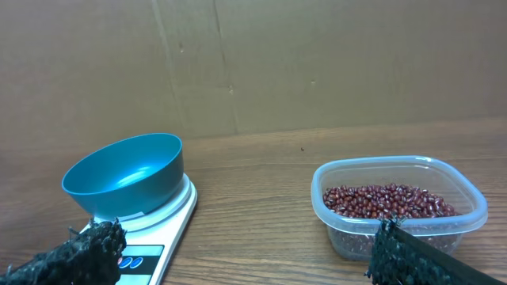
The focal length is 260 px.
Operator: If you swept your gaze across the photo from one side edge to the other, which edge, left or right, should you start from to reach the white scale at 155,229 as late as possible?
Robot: right
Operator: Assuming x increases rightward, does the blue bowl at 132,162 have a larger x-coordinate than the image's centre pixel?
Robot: no
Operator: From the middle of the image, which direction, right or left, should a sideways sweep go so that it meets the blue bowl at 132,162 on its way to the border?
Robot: left
